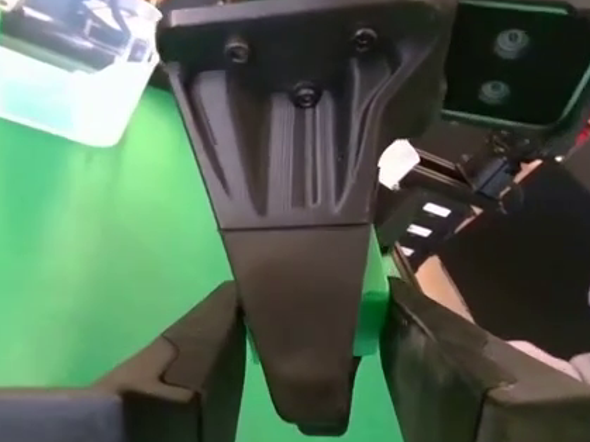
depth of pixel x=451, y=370 The depth is 7.0 centimeters.
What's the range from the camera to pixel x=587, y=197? Around 185.3 centimeters.
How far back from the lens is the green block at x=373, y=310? I'd say 9.5 centimeters.
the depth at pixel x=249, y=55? Approximately 8.7 centimeters.
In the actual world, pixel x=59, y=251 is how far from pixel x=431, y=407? I'd say 25.4 centimeters.
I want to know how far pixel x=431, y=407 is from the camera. 7.6 centimeters from the camera.
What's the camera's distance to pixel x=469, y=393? It's roughly 6.5 centimeters from the lens.
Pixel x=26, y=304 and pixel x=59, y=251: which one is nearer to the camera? It's pixel x=26, y=304.
